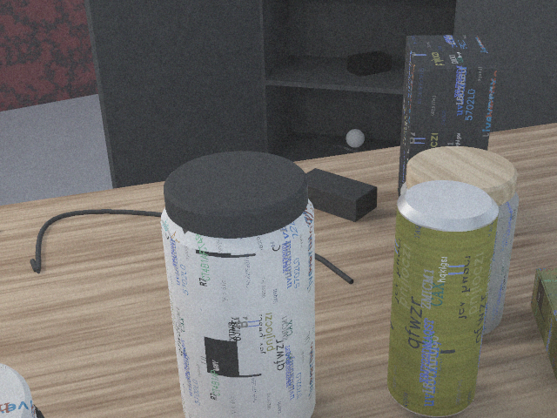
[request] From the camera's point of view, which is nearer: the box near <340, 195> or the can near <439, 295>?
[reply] the can
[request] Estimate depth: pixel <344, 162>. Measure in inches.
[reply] 29.6 inches
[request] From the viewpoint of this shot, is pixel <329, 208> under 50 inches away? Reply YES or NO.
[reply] YES
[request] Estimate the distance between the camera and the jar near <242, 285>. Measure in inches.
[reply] 13.8 inches
